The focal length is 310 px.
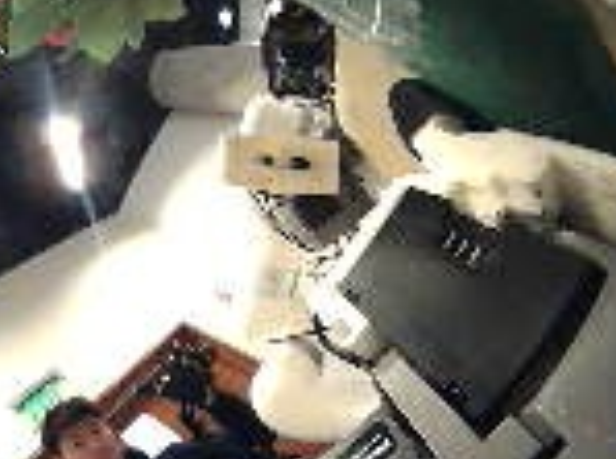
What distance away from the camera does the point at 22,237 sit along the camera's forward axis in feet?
5.414

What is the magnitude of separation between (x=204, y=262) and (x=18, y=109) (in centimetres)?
175.4

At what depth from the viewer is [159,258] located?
2.067 m

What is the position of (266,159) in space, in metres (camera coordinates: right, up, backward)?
(-0.019, 0.035, -0.156)

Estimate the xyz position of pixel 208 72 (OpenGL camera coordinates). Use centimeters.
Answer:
(-76.4, 137.5, -247.7)

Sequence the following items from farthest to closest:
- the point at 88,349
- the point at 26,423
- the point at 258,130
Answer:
the point at 88,349, the point at 26,423, the point at 258,130

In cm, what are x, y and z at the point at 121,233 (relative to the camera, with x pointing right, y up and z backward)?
(-145.7, -0.4, -219.4)

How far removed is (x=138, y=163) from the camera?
2667mm

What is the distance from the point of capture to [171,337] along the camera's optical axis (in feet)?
5.056

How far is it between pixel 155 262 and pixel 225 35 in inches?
118.03

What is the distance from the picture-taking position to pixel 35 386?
3.318ft

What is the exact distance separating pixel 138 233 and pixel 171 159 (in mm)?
770

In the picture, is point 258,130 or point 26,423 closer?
point 258,130

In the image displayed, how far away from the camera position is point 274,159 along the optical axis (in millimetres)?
156

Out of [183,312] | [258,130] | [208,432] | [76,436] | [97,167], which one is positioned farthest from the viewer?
[97,167]

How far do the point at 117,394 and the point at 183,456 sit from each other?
2.788 ft

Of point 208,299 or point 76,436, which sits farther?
point 208,299

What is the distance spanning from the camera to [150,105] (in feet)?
8.745

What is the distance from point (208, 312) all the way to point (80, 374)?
0.835m

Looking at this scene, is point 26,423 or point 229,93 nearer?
point 26,423

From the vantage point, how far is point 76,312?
1482mm

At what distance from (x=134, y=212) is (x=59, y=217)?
0.641 meters

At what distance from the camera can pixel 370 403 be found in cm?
40.1
